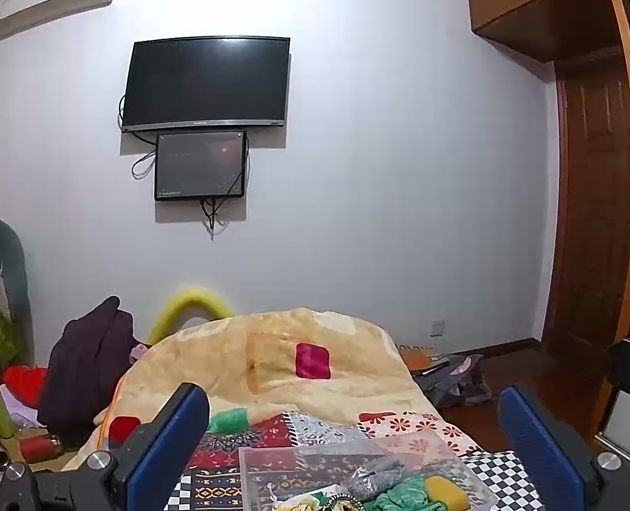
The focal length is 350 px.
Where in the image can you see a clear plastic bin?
[263, 494]

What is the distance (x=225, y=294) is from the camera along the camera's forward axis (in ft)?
5.17

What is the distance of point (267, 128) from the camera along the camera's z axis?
151.2 centimetres

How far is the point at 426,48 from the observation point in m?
1.61

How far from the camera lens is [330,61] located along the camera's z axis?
1.52 m

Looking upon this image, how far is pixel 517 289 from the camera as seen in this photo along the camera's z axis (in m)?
1.98

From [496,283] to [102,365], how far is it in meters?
2.04

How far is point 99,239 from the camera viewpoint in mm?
1398

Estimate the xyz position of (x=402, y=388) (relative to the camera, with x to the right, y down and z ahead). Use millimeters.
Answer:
(205, 318, 777)

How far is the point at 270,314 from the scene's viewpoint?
904 millimetres

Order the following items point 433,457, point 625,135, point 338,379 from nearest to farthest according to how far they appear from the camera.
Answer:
point 433,457, point 338,379, point 625,135

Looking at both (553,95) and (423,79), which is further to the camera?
(553,95)

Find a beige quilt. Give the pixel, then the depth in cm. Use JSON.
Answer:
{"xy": [286, 358], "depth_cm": 78.6}

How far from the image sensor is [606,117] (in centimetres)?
140.2

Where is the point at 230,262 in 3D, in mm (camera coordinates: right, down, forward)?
(-382, 27, 1563)

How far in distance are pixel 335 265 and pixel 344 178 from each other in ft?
1.36

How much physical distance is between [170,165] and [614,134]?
2.30 meters

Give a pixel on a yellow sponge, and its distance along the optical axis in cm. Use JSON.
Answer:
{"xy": [447, 493], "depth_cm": 29.6}

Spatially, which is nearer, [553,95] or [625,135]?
[625,135]

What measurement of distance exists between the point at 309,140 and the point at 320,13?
0.71m
